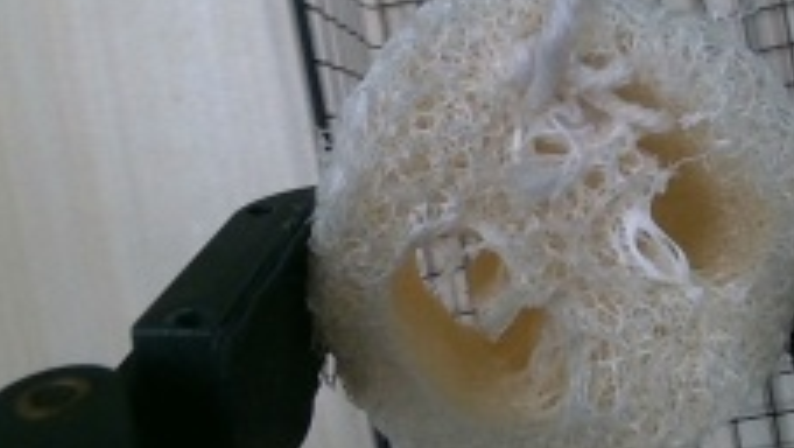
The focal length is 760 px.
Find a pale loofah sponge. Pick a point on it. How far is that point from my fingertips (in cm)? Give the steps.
Where the fingertips would meet: at (544, 240), depth ≈ 11.2 cm
Pale loofah sponge: at (575, 194), depth ≈ 7.3 cm
Forward = object depth - fingertip depth = 7.3 - 11.2 = -3.9 cm
Right of the fingertips ≈ 0.0 cm
Down from the fingertips ≈ -0.7 cm
Total distance = √(forward² + right² + down²) = √((-3.9)² + 0.0² + (-0.7)²) = 4.0 cm
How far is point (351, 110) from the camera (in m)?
0.071
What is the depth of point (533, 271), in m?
0.074
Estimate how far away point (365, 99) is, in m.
0.070
